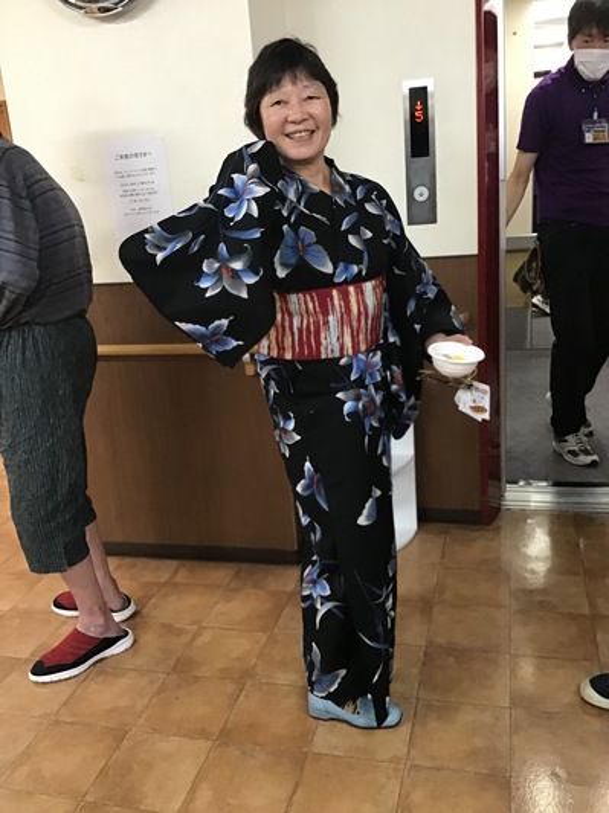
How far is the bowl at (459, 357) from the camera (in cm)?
150.0
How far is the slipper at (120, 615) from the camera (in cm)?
232.3
